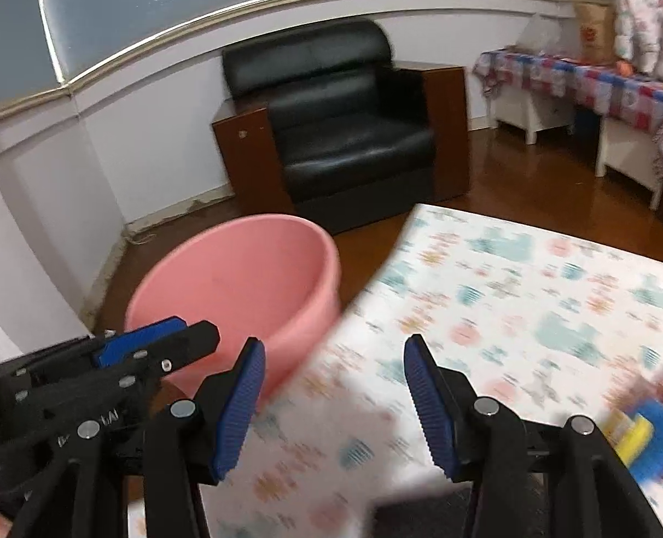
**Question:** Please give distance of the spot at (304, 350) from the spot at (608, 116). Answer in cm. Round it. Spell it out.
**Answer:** One hundred sixty centimetres

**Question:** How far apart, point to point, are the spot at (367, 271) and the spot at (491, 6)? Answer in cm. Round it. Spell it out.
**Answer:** One hundred eighty-one centimetres

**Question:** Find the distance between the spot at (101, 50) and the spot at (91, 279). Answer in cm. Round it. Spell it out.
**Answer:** One hundred fifteen centimetres

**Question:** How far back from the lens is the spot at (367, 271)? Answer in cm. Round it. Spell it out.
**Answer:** One hundred seven centimetres

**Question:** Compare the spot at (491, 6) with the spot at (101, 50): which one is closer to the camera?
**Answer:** The spot at (101, 50)

